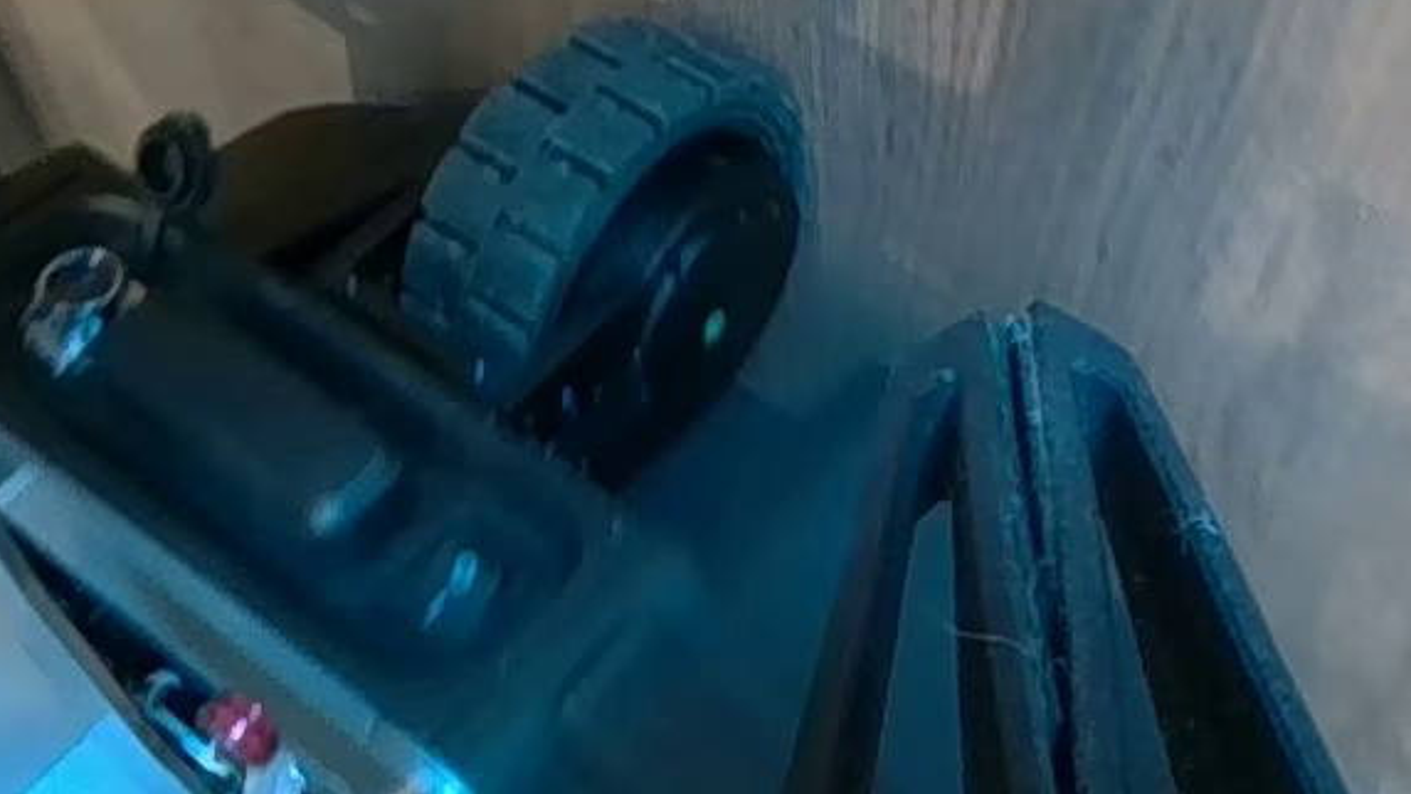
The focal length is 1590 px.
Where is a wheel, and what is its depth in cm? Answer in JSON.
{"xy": [620, 191], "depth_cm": 44.9}
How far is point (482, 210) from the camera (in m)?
0.451
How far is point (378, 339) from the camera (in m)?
0.452
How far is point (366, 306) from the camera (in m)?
0.450
